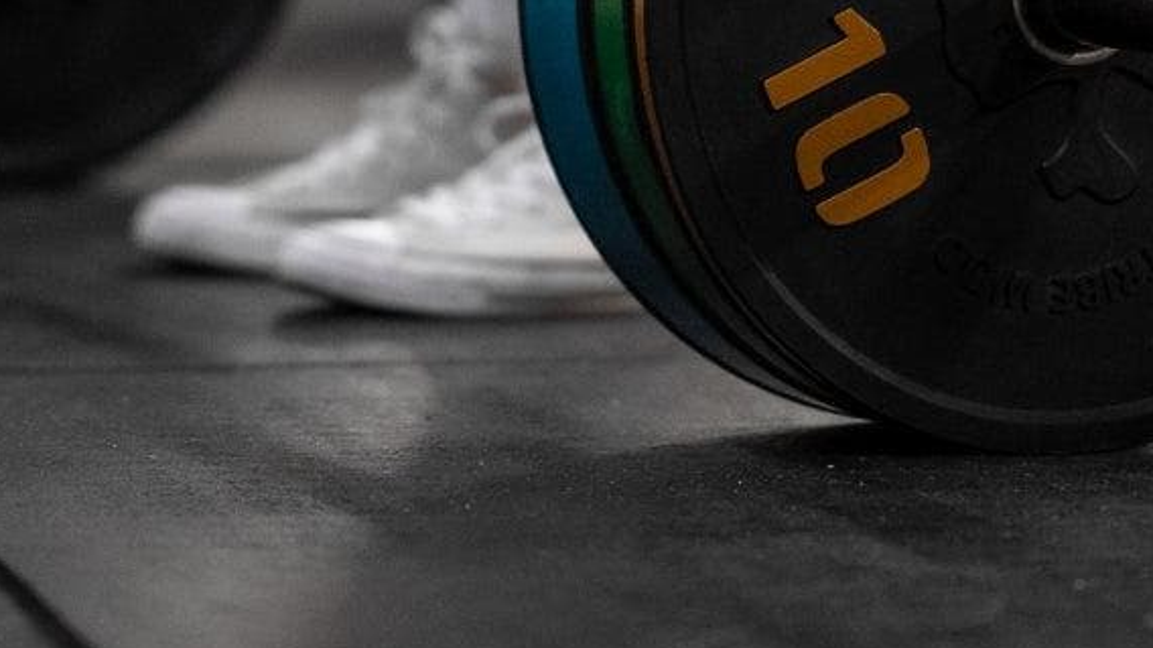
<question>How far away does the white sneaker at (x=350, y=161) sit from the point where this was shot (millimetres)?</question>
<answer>3432mm</answer>
